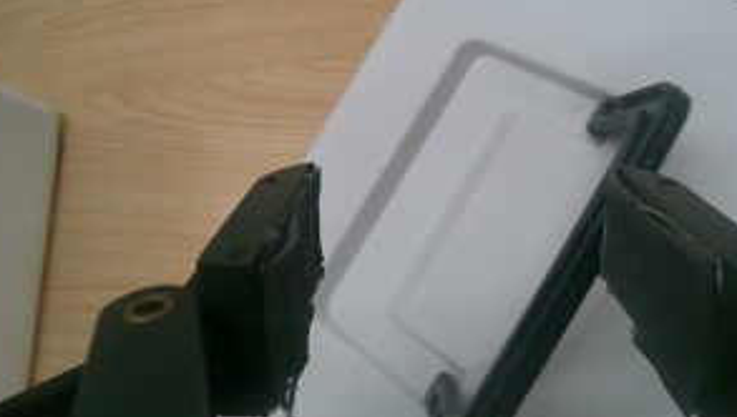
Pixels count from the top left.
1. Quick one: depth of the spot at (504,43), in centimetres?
17.6 centimetres
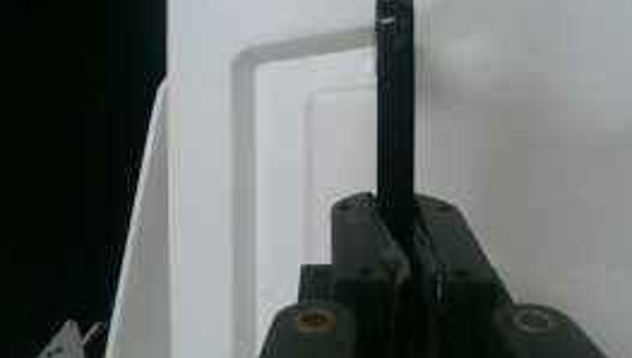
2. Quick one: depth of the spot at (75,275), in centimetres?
124.3 centimetres
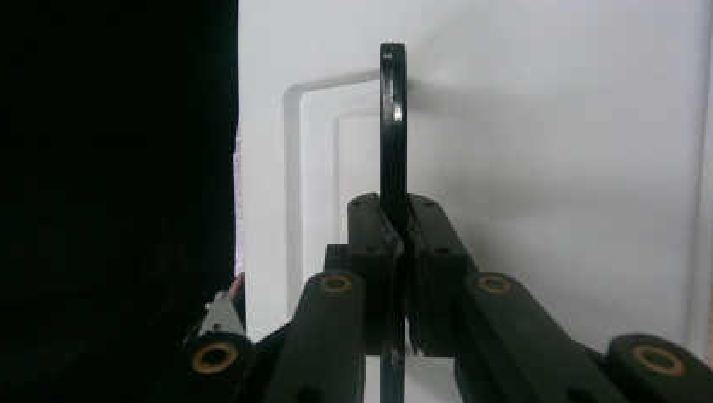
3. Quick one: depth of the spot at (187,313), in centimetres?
112.6 centimetres
